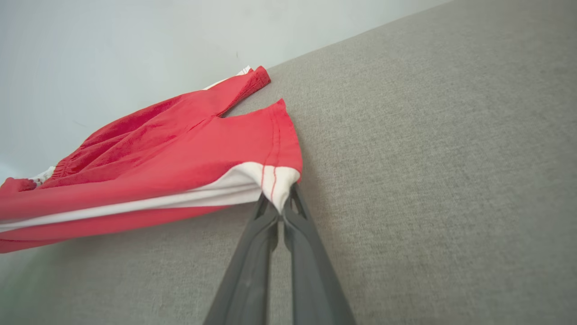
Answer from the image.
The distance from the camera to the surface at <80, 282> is 7.4in.
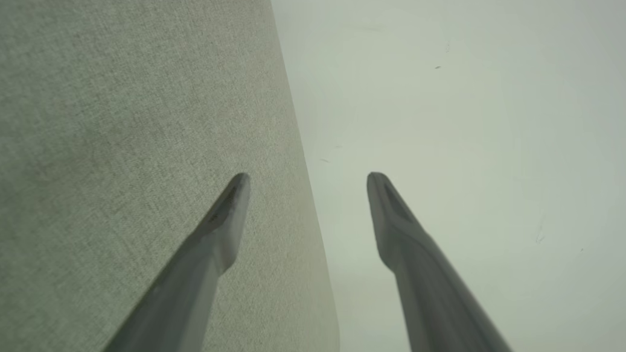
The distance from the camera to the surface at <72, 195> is 4.3in.
